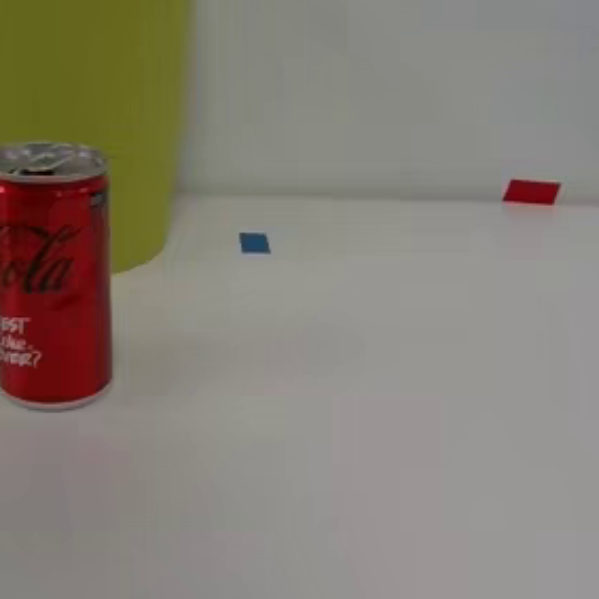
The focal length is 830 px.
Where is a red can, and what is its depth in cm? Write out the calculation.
Pixel: (47, 274)
Endpoints: (42, 144), (49, 404)
Size in the image = √((49 - 42)² + (404 - 144)²) = 260 px
Physical size ≈ 11.0 cm
Distance from the camera = focal length · physical size / size in the image = 830 · 11.0 / 260 = 35.1 cm
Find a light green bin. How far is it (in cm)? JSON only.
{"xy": [20, 24], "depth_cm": 40.8}
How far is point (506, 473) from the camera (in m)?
0.345
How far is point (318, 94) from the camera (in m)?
0.618
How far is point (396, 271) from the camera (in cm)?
53.0
